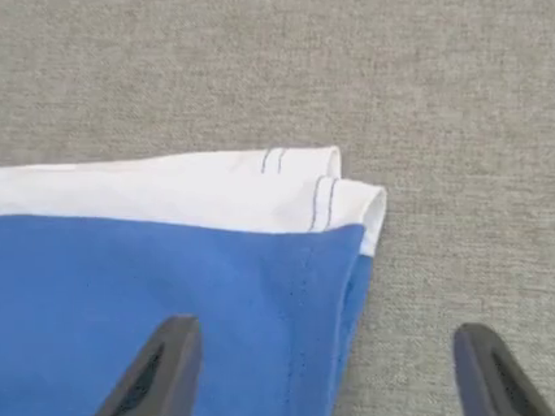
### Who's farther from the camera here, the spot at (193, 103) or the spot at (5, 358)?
The spot at (193, 103).

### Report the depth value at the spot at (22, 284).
Approx. 7.7 in.

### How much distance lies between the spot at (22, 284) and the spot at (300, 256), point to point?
Approx. 3.4 in.

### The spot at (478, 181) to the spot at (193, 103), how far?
Approx. 3.8 in.

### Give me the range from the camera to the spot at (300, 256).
Approx. 6.9 in.

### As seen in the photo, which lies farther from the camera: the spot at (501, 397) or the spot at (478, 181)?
The spot at (478, 181).

